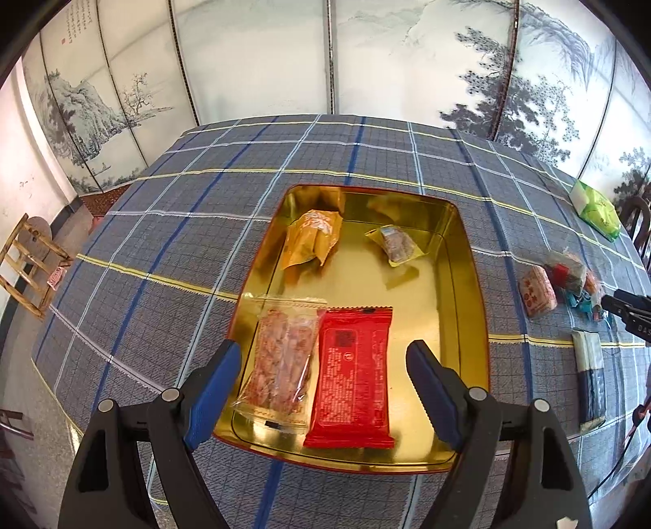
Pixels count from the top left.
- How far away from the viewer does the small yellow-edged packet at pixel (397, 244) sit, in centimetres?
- Approximately 22.7 cm
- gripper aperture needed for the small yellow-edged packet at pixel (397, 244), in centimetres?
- Approximately 4.3 cm
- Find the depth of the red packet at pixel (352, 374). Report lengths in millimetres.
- Approximately 169 mm
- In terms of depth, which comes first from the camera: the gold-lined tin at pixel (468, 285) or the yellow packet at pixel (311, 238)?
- The gold-lined tin
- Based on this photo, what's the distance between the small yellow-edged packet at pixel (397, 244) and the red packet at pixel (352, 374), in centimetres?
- Approximately 12.6 cm
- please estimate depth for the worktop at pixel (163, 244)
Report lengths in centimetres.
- Approximately 27.7 cm
